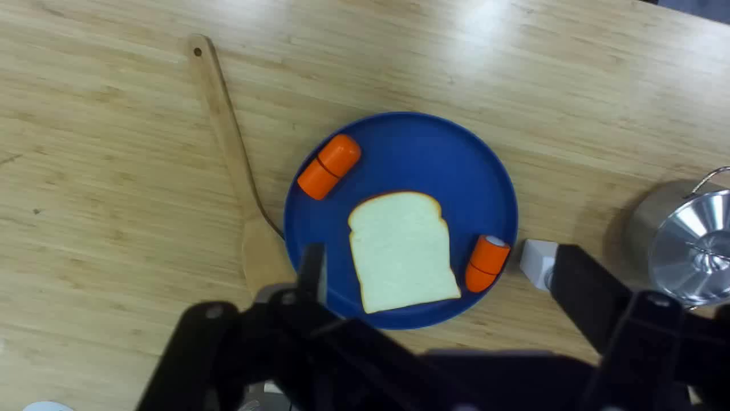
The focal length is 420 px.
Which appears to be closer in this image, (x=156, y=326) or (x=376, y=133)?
(x=376, y=133)

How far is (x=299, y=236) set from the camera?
0.465m

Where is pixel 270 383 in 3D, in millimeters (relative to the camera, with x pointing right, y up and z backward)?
(-103, -193, -458)

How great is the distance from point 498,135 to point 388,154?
0.113 metres

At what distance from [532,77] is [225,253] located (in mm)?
374

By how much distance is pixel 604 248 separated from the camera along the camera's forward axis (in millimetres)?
468

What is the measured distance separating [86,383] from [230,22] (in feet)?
1.594

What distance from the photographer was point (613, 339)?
0.092 metres

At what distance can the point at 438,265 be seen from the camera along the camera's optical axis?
452 mm

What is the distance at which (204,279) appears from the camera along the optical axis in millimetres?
490

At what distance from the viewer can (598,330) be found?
0.131 m

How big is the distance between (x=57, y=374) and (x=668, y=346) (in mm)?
664

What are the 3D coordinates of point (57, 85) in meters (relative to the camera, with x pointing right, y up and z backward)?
(-0.302, 0.120, -0.413)

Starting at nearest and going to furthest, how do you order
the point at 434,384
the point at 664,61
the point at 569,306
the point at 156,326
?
the point at 434,384
the point at 569,306
the point at 664,61
the point at 156,326

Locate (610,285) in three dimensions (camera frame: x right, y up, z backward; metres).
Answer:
(0.075, -0.024, -0.127)

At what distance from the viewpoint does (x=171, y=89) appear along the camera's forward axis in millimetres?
413

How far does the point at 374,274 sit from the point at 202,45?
28.5 centimetres

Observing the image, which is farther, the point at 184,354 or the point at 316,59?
the point at 316,59

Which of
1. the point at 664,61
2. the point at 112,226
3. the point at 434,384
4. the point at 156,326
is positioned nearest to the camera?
the point at 434,384

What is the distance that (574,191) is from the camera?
1.459 ft

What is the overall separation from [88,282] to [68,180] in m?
0.126

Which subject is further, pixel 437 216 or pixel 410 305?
pixel 410 305

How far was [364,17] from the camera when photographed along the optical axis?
1.277ft
